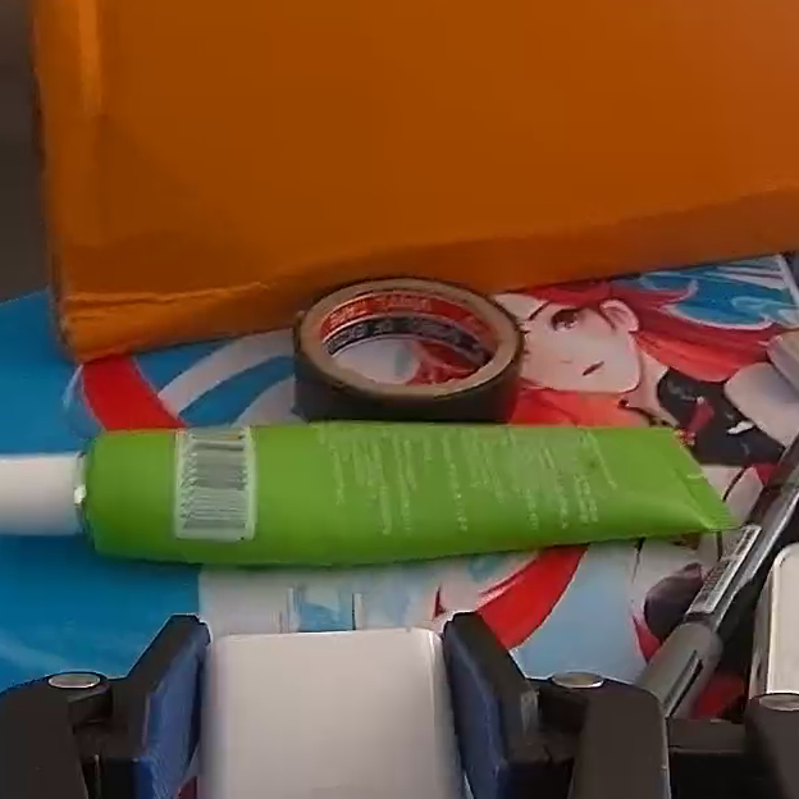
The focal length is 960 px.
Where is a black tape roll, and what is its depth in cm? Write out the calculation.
Position in the image: (462, 327)
Edge pixels: (295, 347), (522, 351)
Size in the image = sqrt((522 - 295)^2 + (351 - 347)^2) = 227 px
Actual size: about 5.3 cm
Depth = focal length * actual size / size in the image = 960 * 5.3 / 227 = 22.4 cm
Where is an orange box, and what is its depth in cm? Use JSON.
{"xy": [306, 78], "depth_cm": 21.1}
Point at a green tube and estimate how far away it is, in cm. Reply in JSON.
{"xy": [284, 494], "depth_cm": 18.3}
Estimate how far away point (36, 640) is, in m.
0.173
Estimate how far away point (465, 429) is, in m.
0.201
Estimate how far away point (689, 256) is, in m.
0.280
